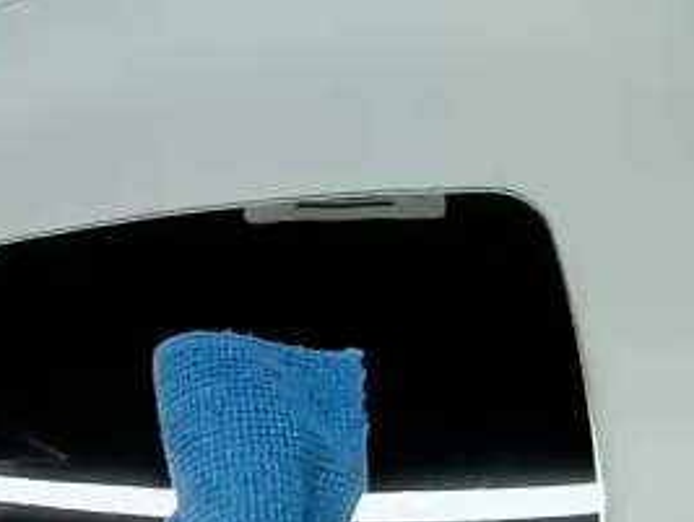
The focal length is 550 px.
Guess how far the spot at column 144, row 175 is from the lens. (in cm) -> 21cm.
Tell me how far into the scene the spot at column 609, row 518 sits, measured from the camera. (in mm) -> 126mm.
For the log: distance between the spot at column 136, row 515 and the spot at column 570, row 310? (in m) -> 0.14m.
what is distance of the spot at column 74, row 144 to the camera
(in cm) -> 23cm.
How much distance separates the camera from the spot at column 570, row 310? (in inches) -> 6in.
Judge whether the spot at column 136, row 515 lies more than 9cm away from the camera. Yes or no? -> Yes.
